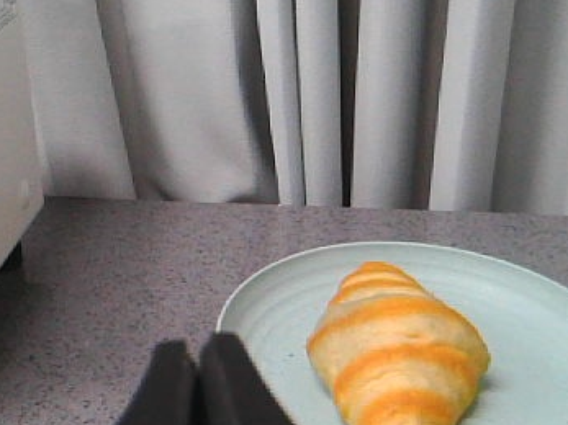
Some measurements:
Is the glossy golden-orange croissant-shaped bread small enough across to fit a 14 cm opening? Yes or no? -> yes
